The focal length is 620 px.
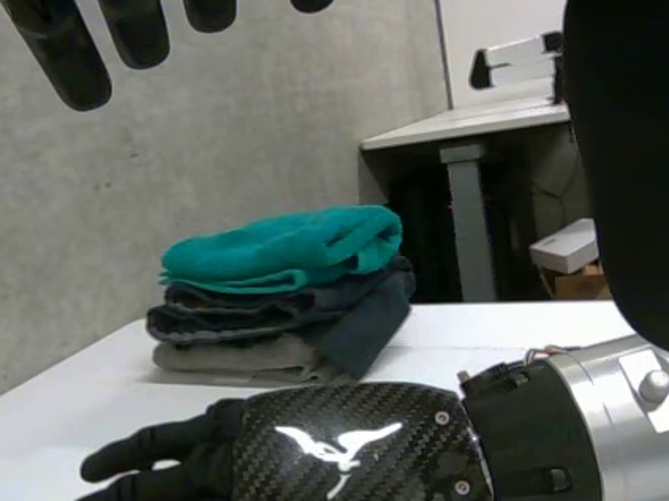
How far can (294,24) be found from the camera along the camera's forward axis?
1477 millimetres

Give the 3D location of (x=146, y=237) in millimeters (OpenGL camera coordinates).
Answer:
(-299, 20, -985)

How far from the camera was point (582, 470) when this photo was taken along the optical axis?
22.2 cm

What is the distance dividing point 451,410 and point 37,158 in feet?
2.422

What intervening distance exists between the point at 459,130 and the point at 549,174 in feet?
2.278

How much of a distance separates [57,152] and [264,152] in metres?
0.540

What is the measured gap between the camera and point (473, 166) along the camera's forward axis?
1.711m

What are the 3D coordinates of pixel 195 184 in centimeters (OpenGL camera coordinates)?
(-24.8, 11.8, -110.4)

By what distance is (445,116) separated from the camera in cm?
229.5

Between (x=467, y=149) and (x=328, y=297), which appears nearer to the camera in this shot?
(x=328, y=297)

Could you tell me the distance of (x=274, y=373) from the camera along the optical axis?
2.013 feet

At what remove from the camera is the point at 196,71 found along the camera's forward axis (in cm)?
112.6

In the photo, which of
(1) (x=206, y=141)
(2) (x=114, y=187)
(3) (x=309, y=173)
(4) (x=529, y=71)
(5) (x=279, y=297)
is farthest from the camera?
(4) (x=529, y=71)

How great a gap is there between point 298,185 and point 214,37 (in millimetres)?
401

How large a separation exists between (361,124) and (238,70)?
633 mm

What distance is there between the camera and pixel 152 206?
1.004m

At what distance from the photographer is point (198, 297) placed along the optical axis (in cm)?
61.5

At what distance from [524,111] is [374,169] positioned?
47.4cm

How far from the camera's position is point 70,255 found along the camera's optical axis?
2.790 feet

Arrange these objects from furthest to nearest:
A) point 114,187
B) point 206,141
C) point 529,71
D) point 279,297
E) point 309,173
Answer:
point 529,71 → point 309,173 → point 206,141 → point 114,187 → point 279,297

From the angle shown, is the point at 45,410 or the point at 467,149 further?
the point at 467,149

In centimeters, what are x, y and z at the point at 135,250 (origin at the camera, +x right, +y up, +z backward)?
(-31.0, 0.0, -96.1)

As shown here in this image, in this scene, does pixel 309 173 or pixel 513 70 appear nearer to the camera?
pixel 309 173
